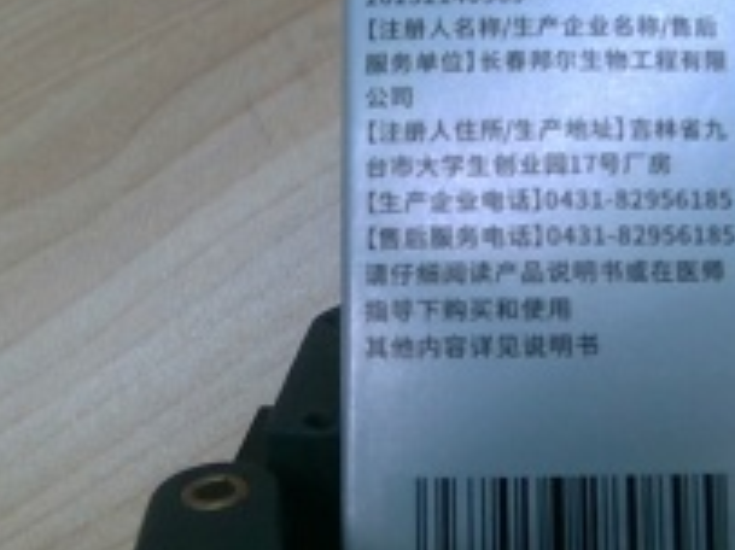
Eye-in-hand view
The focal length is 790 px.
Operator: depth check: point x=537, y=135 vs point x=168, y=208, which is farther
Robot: point x=168, y=208
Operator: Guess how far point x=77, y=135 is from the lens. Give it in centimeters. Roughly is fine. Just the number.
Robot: 17
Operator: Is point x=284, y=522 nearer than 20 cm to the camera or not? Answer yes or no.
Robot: Yes
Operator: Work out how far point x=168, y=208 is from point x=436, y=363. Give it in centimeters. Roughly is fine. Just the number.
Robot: 11
